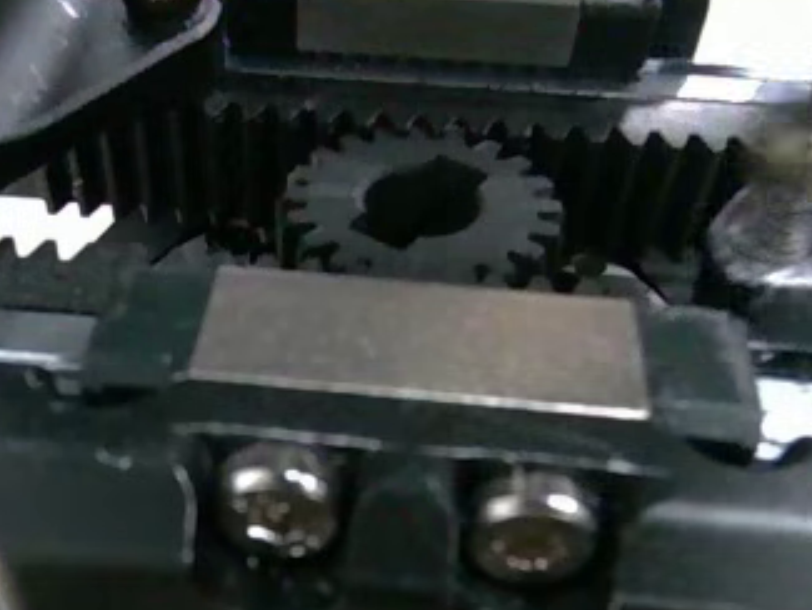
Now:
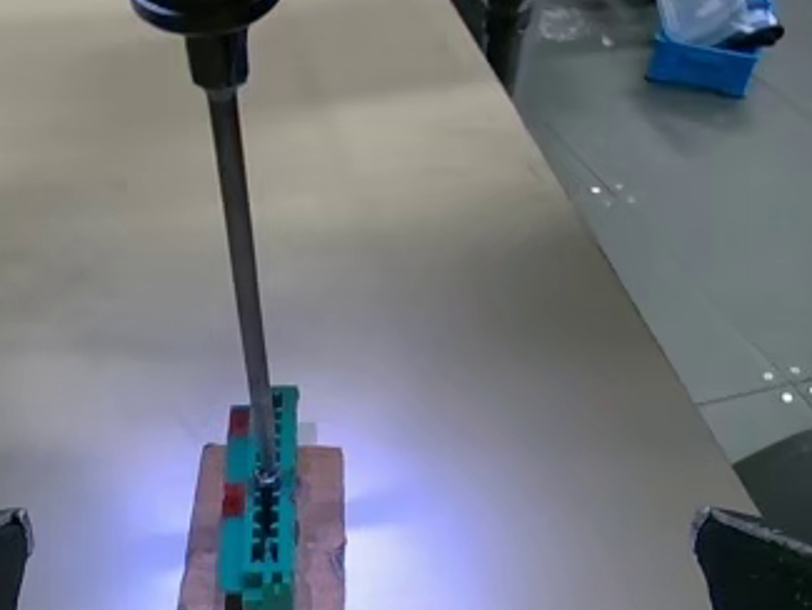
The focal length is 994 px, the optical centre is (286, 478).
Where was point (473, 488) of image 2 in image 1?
out of view
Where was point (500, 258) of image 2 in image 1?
out of view
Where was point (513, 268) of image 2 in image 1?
out of view
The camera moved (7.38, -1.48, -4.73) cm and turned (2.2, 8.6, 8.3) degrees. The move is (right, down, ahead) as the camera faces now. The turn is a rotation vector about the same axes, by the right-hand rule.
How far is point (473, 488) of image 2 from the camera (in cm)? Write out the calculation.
Same point in image 1: out of view, so can't triangulate
Estimated depth ≈ 18.2 cm
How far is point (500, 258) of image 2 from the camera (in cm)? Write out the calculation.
Same point in image 1: out of view, so can't triangulate
Estimated depth ≈ 23.0 cm
